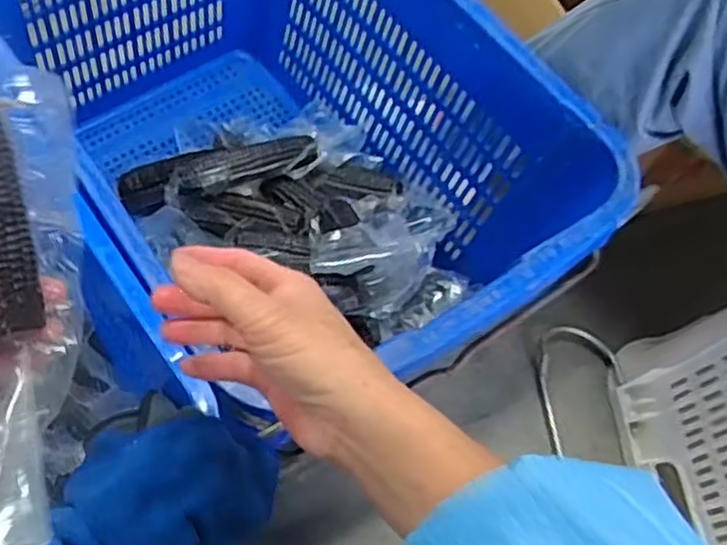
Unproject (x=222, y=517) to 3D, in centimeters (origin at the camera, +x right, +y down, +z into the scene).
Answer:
(-10.0, 17.4, 49.4)

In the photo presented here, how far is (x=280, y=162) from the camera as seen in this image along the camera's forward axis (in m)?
0.880

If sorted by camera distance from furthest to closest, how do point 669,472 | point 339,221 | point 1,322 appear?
point 669,472 → point 339,221 → point 1,322

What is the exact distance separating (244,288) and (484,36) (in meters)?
0.513

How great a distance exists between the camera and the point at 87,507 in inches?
17.62

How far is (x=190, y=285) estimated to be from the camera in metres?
0.349

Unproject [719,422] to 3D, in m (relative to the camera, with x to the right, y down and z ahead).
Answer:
(0.353, 0.161, 0.839)

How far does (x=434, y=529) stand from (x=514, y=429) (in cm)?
63.1

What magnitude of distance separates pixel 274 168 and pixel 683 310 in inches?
26.92

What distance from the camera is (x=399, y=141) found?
37.09 inches

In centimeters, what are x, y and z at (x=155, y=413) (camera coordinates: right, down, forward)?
(-16.5, 11.1, 54.8)

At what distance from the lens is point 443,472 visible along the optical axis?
0.336 meters

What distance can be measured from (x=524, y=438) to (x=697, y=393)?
0.604 feet

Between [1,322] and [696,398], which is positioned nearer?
[1,322]

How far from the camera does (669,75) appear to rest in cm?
73.6

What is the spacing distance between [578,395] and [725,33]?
0.440 meters

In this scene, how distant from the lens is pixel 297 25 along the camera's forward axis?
39.24 inches

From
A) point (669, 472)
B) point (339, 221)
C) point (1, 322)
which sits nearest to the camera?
point (1, 322)

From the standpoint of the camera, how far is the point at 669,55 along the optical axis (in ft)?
2.375

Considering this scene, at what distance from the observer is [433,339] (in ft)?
1.958

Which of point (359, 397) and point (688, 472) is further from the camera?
point (688, 472)

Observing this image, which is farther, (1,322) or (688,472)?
(688,472)

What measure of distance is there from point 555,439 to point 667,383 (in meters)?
0.132
